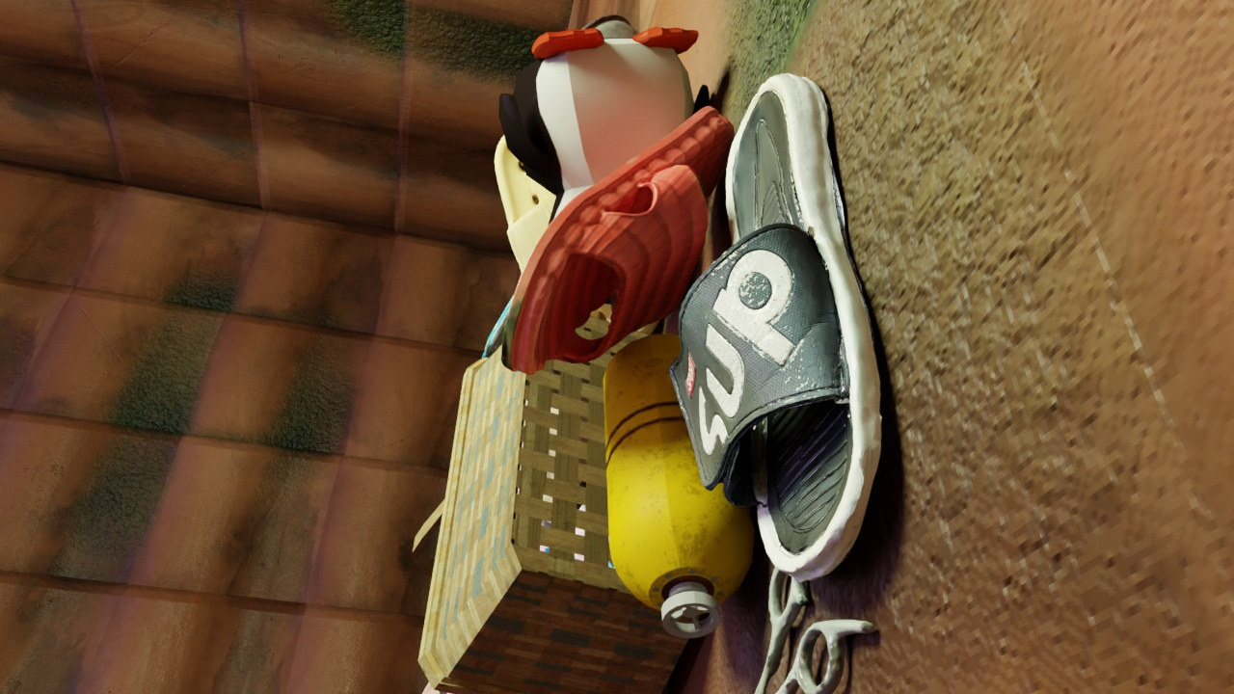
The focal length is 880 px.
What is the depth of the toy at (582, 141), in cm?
65.2
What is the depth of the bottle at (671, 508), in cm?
44.9
